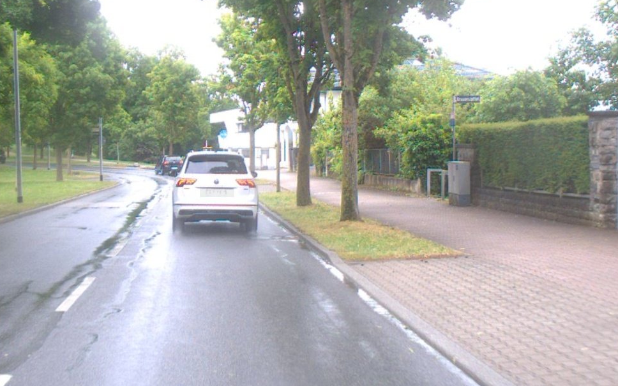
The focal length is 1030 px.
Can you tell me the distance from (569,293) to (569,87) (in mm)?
26029

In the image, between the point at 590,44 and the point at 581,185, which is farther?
the point at 590,44

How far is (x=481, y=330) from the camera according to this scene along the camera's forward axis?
9.17 meters

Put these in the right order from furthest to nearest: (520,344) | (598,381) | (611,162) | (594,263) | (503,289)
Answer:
(611,162)
(594,263)
(503,289)
(520,344)
(598,381)

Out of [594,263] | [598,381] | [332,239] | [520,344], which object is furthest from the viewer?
[332,239]

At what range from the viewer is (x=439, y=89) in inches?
1490

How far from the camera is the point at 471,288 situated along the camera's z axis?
38.2ft

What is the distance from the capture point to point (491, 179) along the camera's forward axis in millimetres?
27443

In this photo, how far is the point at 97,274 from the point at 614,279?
6295mm

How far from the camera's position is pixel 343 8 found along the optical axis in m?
20.9

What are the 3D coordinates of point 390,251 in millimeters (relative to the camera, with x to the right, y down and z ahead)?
(1209, 828, 15632)

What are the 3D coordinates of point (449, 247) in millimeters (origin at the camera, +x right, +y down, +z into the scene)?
(2092, 783, 15724)

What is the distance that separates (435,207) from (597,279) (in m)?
14.8

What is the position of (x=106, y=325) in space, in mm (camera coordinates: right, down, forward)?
(-1838, 1141, 9273)

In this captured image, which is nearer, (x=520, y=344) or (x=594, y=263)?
(x=520, y=344)

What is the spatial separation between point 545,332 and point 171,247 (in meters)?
9.24

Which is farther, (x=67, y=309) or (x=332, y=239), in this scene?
(x=332, y=239)

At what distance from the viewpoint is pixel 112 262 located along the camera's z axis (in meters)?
14.7

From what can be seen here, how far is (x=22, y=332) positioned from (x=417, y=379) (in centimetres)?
354

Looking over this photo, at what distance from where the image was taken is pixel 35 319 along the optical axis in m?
9.61

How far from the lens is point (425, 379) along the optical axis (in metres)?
7.32

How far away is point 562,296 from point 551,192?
12400mm

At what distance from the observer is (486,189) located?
2762 cm
